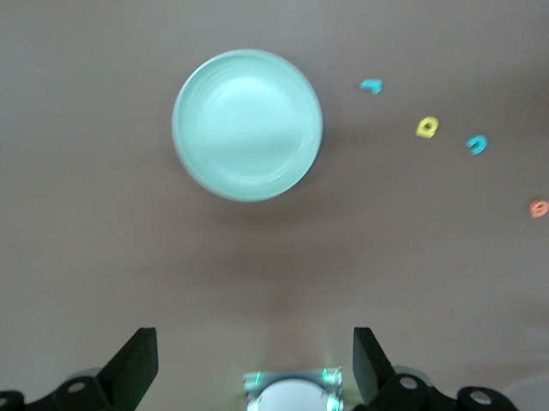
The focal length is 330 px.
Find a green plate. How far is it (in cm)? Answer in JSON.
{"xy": [246, 120], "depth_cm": 45.6}
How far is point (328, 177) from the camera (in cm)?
49.5
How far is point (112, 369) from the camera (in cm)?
11.5
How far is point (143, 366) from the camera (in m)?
0.135
